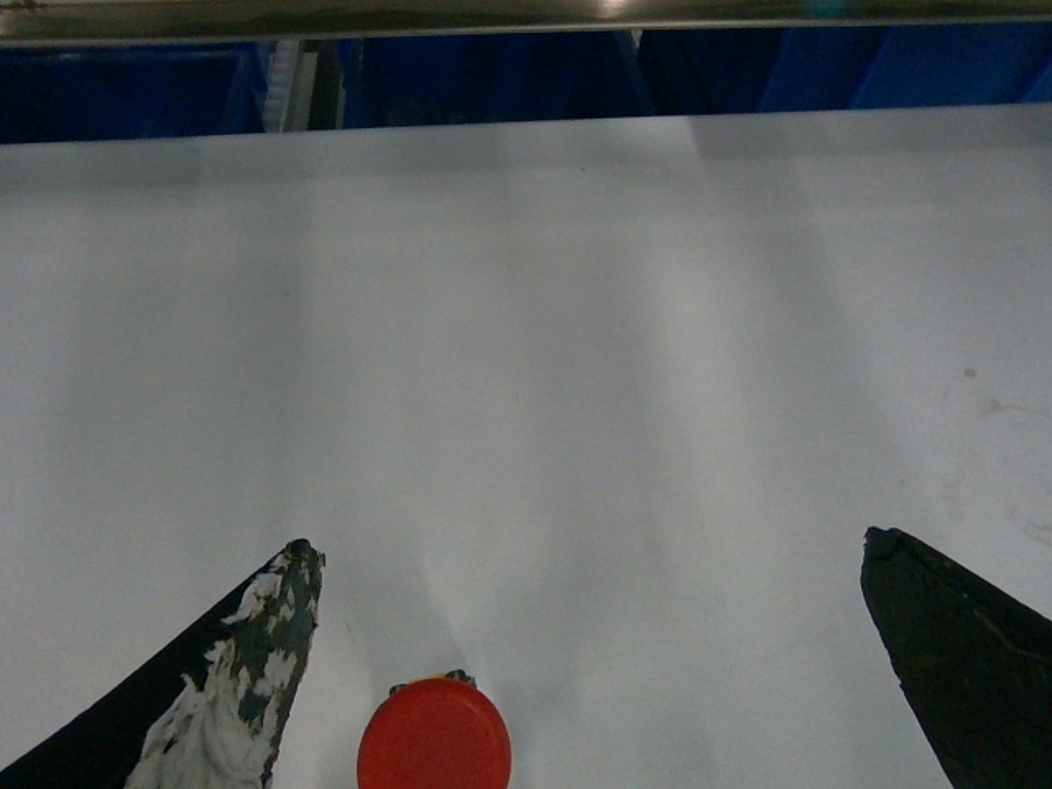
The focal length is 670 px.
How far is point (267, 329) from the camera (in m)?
0.287
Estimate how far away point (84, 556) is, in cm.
24.3
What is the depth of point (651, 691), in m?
0.235
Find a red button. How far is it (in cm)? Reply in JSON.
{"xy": [434, 740], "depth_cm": 15.7}
